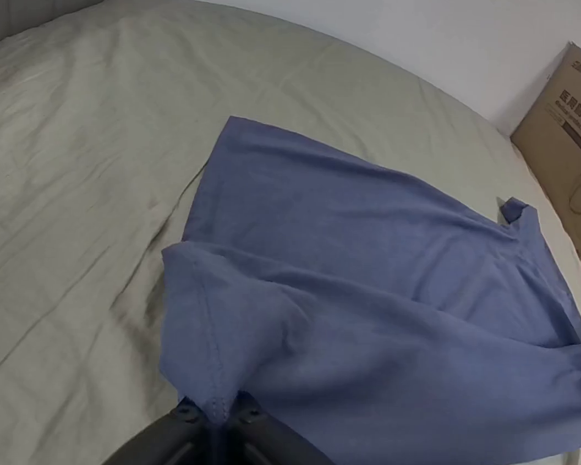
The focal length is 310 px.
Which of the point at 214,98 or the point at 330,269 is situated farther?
the point at 214,98

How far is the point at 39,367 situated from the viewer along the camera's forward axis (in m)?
0.127

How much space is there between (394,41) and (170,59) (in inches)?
30.82

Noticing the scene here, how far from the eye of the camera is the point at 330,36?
84.8 cm

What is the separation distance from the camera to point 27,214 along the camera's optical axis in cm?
18.2

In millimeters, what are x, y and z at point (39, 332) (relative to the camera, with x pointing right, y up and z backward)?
(-149, -60, -139)

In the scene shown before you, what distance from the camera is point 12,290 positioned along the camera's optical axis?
0.146m

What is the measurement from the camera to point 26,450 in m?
0.096

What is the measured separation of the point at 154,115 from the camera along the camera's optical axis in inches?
12.00

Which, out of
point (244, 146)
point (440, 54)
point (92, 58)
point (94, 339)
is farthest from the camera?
point (440, 54)

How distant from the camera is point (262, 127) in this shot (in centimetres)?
34.8

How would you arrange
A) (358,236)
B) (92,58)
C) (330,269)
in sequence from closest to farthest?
(330,269) < (358,236) < (92,58)

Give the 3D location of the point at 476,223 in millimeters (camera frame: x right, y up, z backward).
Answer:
(249, 17, -378)

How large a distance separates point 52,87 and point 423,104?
742 mm

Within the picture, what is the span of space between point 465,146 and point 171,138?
0.604 metres

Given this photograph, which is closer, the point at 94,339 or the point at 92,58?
the point at 94,339

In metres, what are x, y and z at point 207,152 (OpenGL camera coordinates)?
(-0.078, 0.080, -0.292)

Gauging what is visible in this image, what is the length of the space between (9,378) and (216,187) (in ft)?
0.712

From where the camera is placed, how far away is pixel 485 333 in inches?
10.44

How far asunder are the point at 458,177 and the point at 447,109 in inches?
16.23

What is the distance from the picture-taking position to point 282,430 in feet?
0.248

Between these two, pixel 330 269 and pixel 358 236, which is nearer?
pixel 330 269

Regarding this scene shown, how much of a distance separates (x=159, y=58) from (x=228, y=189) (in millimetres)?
302
